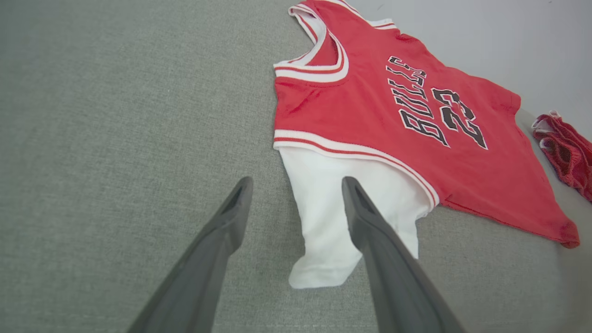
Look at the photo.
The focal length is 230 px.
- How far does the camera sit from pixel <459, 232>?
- 20.3 cm
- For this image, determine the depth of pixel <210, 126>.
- 16.2 cm
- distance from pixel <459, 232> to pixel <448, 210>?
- 2.2 cm
